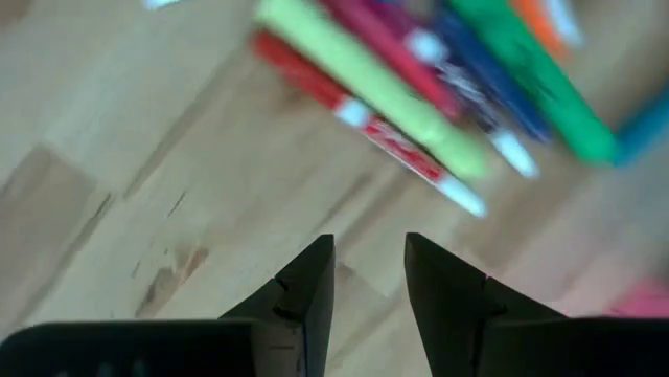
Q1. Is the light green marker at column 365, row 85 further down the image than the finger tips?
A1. no

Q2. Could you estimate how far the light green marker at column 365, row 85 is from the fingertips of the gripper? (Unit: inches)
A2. roughly 2.9 inches

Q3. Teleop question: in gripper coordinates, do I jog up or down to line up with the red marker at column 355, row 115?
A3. up

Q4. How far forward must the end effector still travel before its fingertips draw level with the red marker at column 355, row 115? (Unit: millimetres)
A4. roughly 58 millimetres

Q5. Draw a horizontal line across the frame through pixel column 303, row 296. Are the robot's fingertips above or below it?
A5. above

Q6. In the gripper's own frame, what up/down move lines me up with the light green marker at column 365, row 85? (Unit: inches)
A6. up by 1.8 inches

